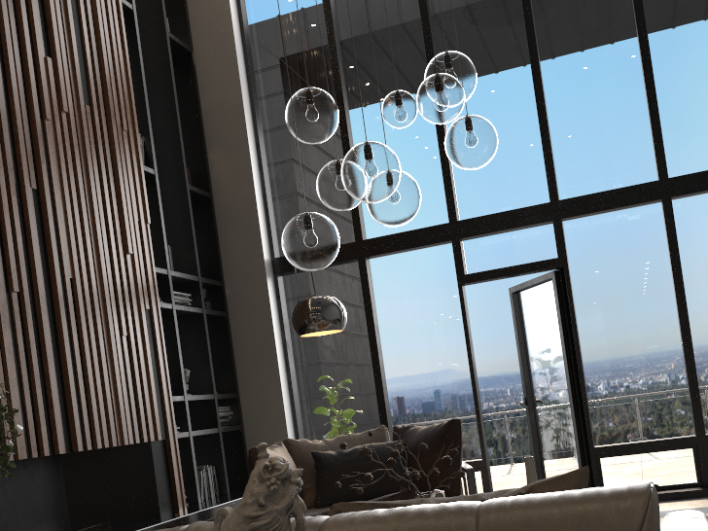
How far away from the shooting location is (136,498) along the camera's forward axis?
19.0 ft

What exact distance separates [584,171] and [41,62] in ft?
13.9

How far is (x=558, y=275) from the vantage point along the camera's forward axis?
23.5 ft

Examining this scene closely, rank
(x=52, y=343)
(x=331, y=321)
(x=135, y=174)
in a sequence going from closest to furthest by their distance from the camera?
(x=331, y=321)
(x=52, y=343)
(x=135, y=174)

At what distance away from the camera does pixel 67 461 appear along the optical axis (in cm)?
564

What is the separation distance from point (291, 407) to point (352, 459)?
2156 millimetres

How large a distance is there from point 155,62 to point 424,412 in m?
3.86

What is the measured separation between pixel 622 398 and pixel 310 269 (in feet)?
14.2

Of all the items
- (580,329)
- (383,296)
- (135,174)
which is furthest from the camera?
(383,296)

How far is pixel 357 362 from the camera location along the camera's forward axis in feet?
25.1

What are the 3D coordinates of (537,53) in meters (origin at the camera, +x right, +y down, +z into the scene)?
(1.52, -1.72, 7.38)

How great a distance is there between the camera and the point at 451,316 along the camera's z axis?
743cm

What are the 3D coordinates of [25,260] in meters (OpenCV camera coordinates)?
(-1.93, -0.03, 5.07)

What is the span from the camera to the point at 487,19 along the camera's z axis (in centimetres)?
766

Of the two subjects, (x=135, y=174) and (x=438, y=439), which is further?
(x=135, y=174)

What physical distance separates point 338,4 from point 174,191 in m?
2.28

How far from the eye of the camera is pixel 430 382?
7.42 metres

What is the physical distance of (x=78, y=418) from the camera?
5.12 m

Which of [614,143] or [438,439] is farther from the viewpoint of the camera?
[614,143]

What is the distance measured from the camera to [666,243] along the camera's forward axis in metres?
6.95

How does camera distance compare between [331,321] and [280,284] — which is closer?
[331,321]

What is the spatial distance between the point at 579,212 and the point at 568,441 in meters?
1.92

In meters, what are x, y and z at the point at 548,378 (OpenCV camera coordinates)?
(1.72, 0.99, 7.43)
